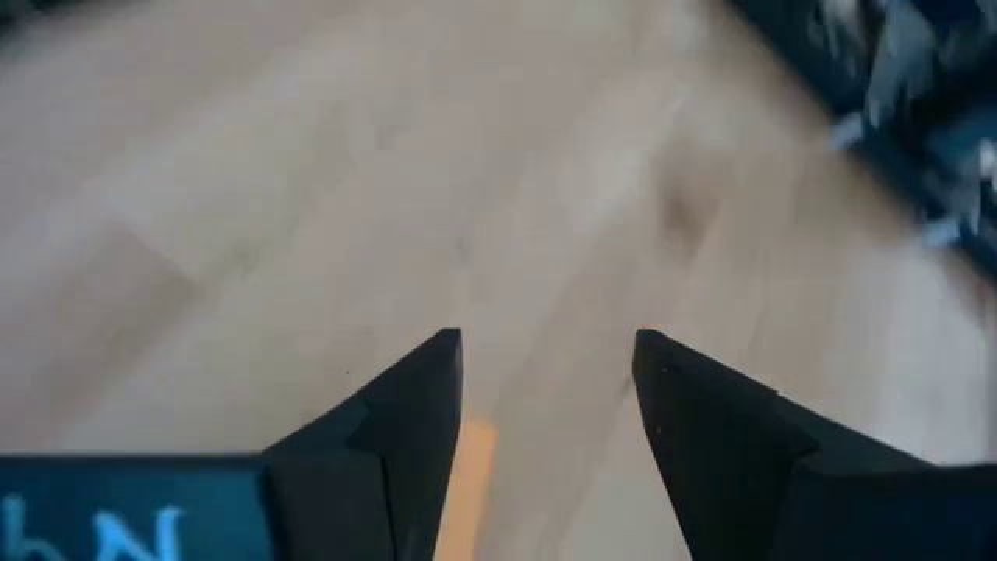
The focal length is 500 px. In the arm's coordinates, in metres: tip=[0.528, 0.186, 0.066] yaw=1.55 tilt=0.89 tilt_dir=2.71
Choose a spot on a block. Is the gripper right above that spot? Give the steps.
Block: pixel (472, 466)
Spot straight below the gripper: (432, 413)
Offset right in the image ≈ 0.015 m
Offset up in the image ≈ -0.017 m
Image right, in the arm's axes = (cos(yaw), sin(yaw)) = (cos(1.55), sin(1.55)) = (0.021, 1.000)
Image up, in the arm's axes = (-sin(yaw), cos(yaw)) = (-1.000, 0.021)
Move = offset right × image right + offset up × image up = 0.015 × (0.021, 1.000) + (-0.017) × (-1.000, 0.021) = (0.017, 0.015) m
New position = tip + move = (0.528, 0.186) + (0.017, 0.015) = (0.545, 0.201) m
Distance to move = √(0.017² + 0.015²) = 0.023 m
Lined up (within 0.02 m)? 0.023 ≥ 0.02, so no
